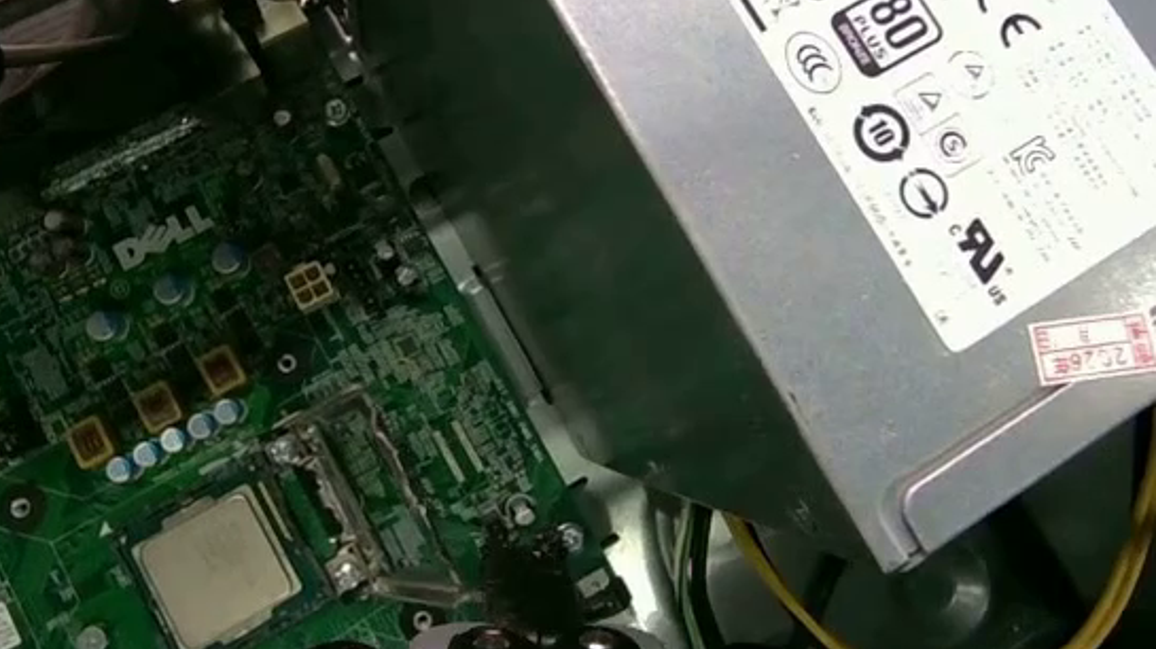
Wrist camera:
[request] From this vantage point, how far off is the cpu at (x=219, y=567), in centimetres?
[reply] It's about 20.9 centimetres away.
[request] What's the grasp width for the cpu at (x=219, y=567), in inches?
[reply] 1.3 inches or so.
